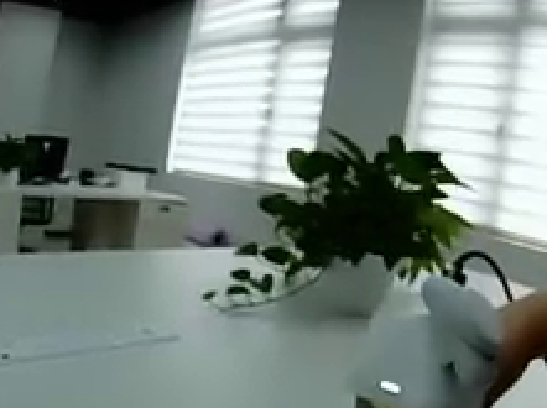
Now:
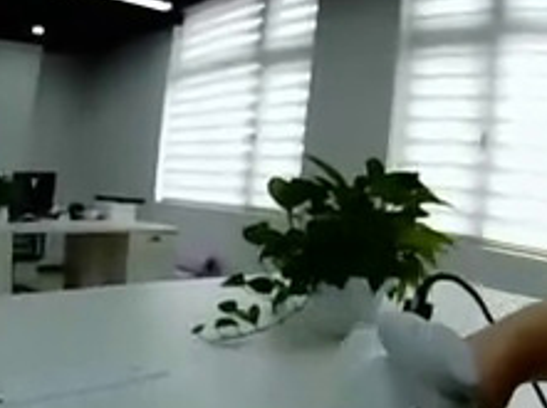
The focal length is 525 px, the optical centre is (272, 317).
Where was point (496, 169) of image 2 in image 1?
[511, 160]
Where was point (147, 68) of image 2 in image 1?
[166, 38]
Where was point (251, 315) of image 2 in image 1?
[264, 284]
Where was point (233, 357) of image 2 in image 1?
[245, 325]
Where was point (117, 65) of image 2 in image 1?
[136, 34]
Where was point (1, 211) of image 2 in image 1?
[11, 173]
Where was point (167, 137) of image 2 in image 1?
[182, 108]
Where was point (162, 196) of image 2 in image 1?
[173, 167]
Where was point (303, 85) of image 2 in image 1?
[322, 64]
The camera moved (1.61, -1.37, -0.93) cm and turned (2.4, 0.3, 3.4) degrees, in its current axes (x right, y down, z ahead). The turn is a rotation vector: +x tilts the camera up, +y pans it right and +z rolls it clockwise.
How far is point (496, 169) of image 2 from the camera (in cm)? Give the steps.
In image 1: (511, 160)
Lens distortion: too large to triangulate
Estimated depth ≈ 245.2 cm
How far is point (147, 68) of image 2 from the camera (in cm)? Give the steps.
In image 1: (166, 38)
Lens distortion: too large to triangulate
Estimated depth ≈ 461.8 cm
